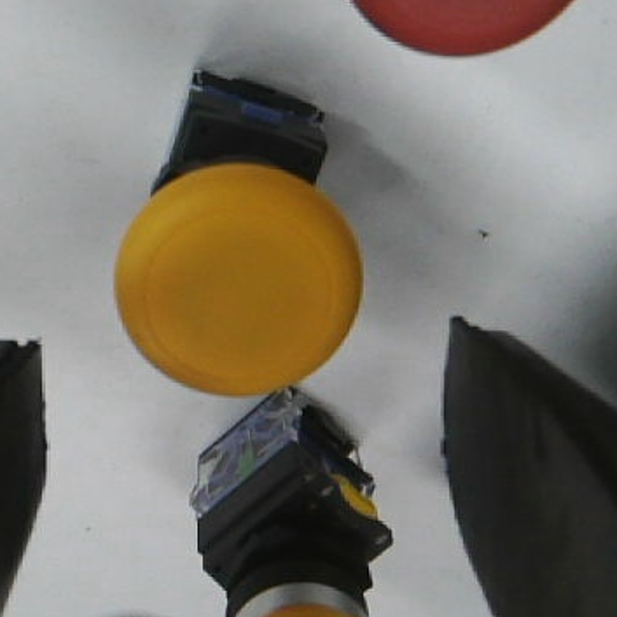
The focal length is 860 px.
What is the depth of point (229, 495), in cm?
20.1
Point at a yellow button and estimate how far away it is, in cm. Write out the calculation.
Position in the image: (238, 261)
Edges: (131, 226), (345, 333)
Span in pixels = sqrt((345 - 131)^2 + (333 - 226)^2) = 239 px
Physical span ≈ 3.7 cm
Depth = focal length * physical span / span in pixels = 860 * 3.7 / 239 = 13.3 cm
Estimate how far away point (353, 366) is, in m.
0.222
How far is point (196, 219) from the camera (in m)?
0.126
